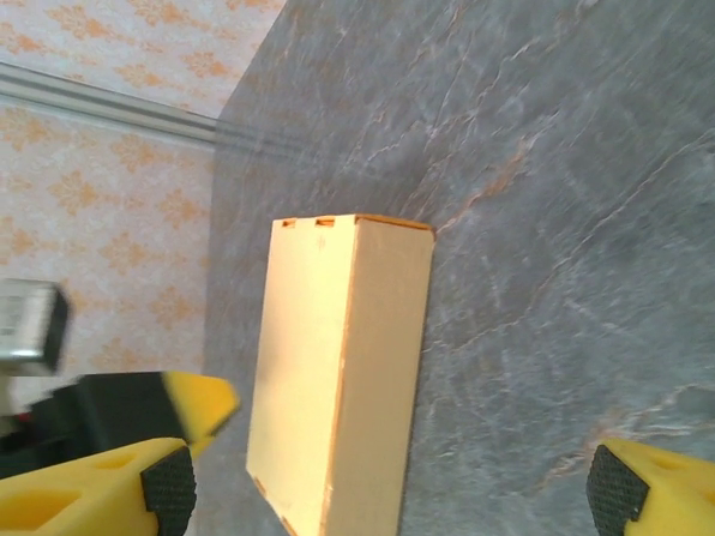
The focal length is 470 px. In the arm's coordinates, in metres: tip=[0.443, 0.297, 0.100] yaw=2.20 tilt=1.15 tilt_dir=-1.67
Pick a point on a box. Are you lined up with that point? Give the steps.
Box: at (342, 385)
Spot straight below the gripper: (622, 435)
Offset right in the picture ≈ -0.096 m
Offset up in the picture ≈ 0.013 m
Picture right, in the arm's axes = (cos(yaw), sin(yaw)) = (cos(2.20), sin(2.20)) = (-0.589, 0.808)
Picture up, in the arm's axes = (-sin(yaw), cos(yaw)) = (-0.808, -0.589)
Move = offset right × picture right + offset up × picture up = -0.096 × (-0.589, 0.808) + 0.013 × (-0.808, -0.589) = (0.046, -0.085) m
Goal = tip + move = (0.443, 0.297) + (0.046, -0.085) = (0.489, 0.212) m
Length of the move = √(0.046² + (-0.085)²) = 0.097 m
Lined up (within 0.02 m)? 0.097 ≥ 0.02, so no
